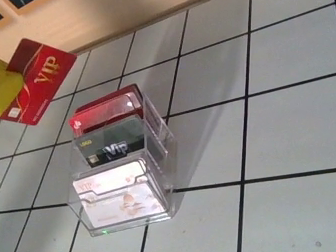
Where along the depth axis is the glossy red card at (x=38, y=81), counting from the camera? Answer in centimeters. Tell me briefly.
Around 34.7 cm.
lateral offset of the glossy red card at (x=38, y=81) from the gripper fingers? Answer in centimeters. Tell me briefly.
Around 9.7 cm left.
